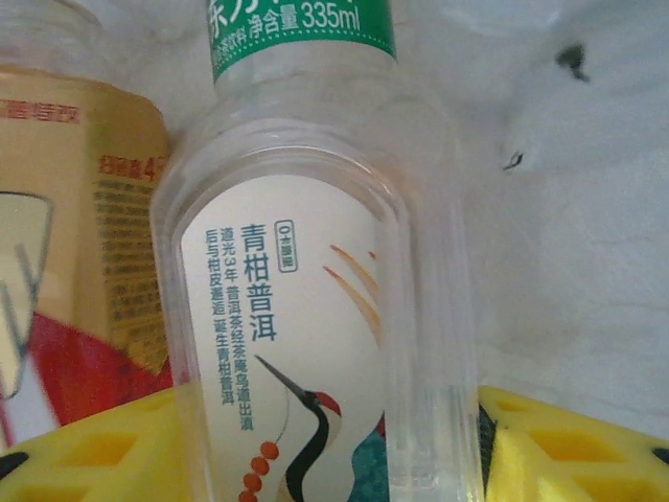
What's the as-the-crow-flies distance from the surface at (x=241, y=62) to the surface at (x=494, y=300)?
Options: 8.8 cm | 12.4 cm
8.8 cm
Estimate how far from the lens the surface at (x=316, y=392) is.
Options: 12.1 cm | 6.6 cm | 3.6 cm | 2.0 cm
6.6 cm
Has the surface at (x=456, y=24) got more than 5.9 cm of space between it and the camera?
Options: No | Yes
Yes
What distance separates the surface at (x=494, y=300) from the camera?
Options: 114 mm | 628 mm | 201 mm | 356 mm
114 mm
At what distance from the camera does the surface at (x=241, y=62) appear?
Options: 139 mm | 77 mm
77 mm
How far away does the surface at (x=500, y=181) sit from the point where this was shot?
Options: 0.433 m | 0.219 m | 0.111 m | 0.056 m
0.111 m
